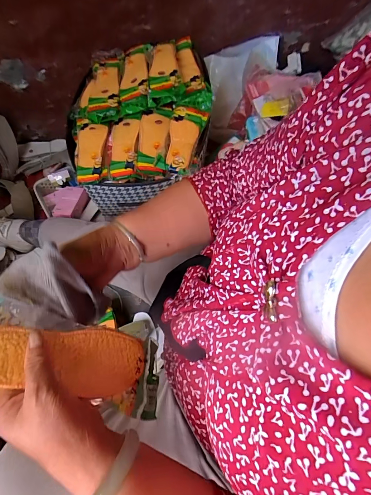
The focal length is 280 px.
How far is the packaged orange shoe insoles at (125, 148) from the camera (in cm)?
65.4
